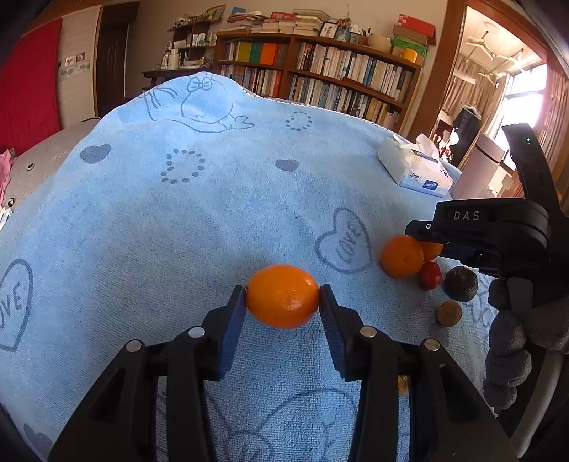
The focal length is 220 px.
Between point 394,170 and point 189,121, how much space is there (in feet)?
1.03

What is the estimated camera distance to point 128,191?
16.0 cm

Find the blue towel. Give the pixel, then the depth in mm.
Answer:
(185, 220), 170 mm

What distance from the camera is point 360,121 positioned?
1.324 ft

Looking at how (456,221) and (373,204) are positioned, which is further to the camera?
(373,204)

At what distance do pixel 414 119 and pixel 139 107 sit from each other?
1.43 meters

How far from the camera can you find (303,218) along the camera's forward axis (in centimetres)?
20.2

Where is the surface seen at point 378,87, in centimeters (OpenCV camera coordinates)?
(55.2, -84.0, 95.9)

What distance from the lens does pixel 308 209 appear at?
211 millimetres

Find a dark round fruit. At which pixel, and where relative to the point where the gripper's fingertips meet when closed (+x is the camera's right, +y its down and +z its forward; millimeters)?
(461, 284), offset (183, 17, 32)

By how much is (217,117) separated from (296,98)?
4.145ft

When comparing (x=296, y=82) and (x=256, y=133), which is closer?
(x=256, y=133)

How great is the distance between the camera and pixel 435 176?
28.7 centimetres

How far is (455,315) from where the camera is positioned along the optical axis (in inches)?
5.42

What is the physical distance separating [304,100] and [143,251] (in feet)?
4.86

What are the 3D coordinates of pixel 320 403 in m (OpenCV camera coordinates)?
(0.022, 0.099, 0.099)

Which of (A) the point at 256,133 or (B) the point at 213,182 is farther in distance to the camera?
(A) the point at 256,133

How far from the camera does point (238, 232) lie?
0.17 meters

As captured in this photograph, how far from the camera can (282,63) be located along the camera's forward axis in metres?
1.19
